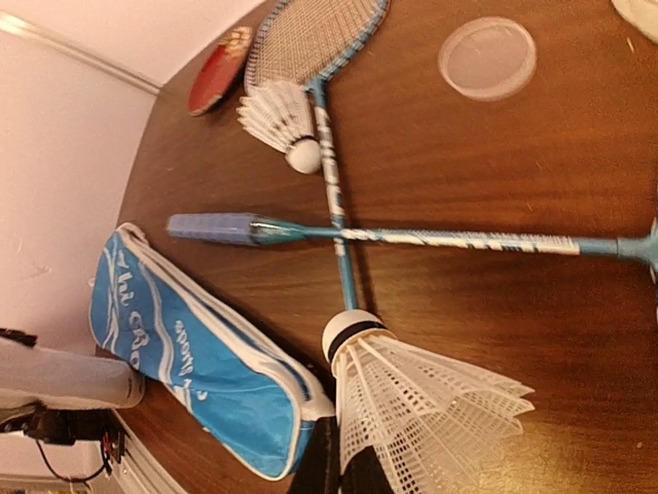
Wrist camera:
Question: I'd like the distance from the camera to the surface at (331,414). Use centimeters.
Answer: 19.7 centimeters

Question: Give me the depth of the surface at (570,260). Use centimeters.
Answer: 14.3 centimeters

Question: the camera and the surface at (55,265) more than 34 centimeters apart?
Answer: yep

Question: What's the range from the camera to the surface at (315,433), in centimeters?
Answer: 8.0 centimeters

